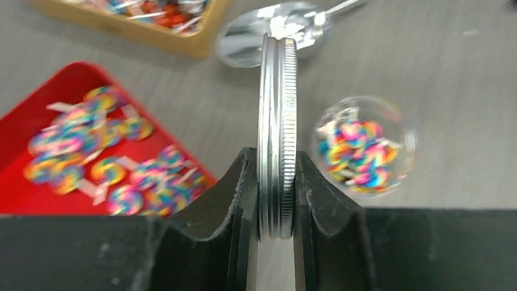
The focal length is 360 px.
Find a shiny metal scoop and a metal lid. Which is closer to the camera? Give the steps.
Shiny metal scoop: pixel (296, 20), depth ≈ 34.1 cm
Metal lid: pixel (278, 86), depth ≈ 11.6 cm
Comparison: 11.6 < 34.1
Closer: metal lid
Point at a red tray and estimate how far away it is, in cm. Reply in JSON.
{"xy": [15, 196], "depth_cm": 31.3}
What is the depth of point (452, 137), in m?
0.343
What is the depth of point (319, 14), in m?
0.349
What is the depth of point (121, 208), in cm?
30.7
